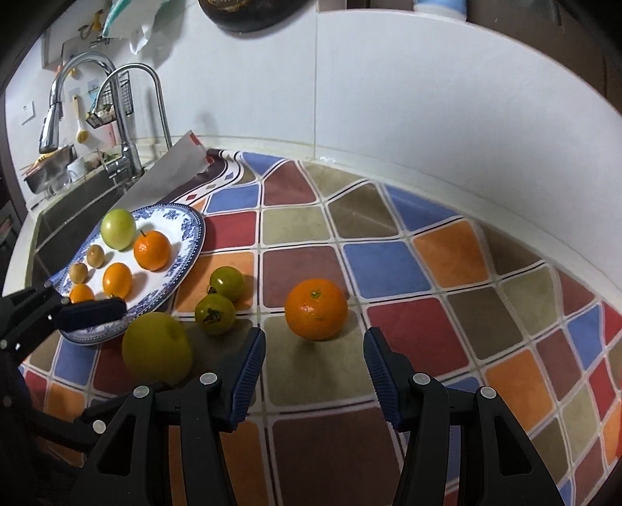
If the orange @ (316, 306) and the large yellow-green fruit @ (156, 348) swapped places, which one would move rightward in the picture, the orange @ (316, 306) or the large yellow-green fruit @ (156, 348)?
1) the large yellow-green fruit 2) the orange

1

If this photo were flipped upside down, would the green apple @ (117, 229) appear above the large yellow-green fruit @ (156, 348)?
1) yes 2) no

2

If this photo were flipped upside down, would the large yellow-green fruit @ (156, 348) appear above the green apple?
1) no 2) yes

2

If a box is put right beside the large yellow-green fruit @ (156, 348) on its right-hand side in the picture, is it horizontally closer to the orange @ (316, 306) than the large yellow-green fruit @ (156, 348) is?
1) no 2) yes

2

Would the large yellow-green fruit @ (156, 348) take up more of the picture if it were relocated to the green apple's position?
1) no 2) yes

1

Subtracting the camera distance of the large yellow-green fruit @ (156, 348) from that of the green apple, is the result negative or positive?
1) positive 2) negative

1

